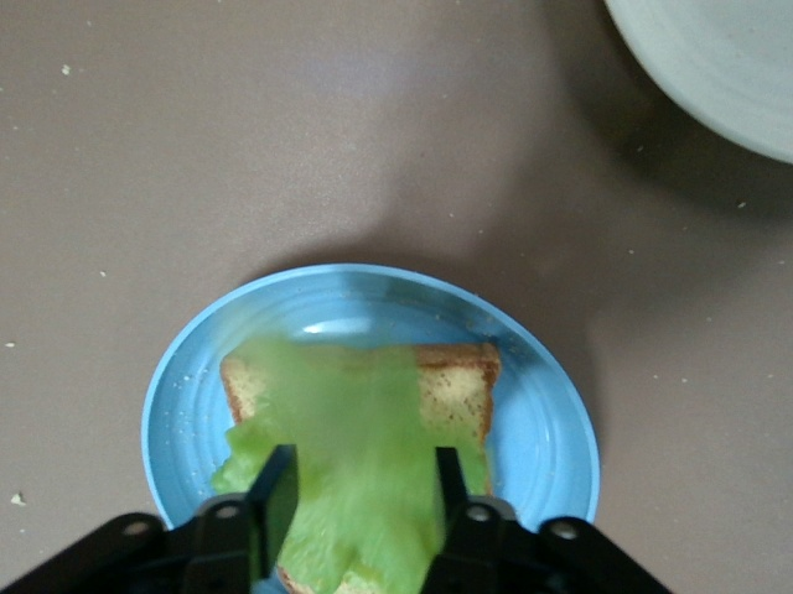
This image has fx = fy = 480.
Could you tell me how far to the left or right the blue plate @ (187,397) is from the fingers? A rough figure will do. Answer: Left 8 cm
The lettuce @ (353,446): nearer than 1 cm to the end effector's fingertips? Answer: No
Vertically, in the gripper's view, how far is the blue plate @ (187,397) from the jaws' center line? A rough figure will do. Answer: Up 1 cm
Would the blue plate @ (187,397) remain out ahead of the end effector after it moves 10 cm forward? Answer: No
